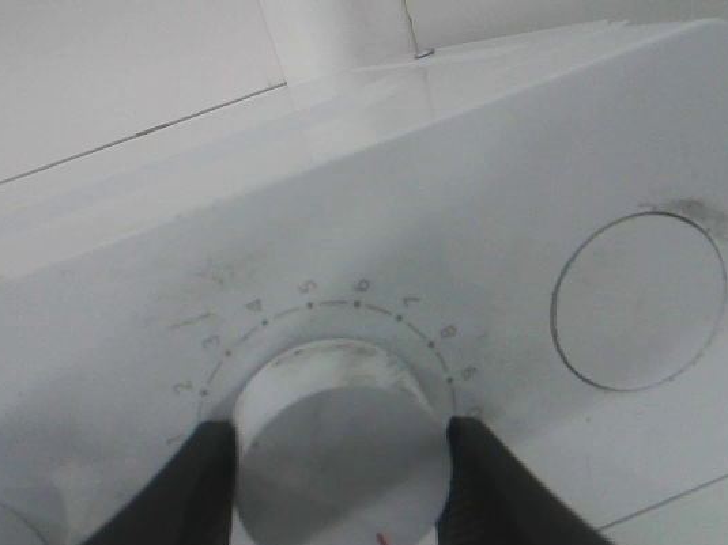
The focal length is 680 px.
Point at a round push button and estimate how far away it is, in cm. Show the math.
Location: (638, 301)
Edges: (638, 214), (638, 390)
Apparent size = 390 − 214 = 176 px
Real size ≈ 3.6 cm
Depth = focal length × real size / apparent size = 680 × 3.6 / 176 = 13.9 cm
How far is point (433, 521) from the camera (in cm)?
11.3
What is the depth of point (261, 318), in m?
0.119
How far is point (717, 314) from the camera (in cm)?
13.5
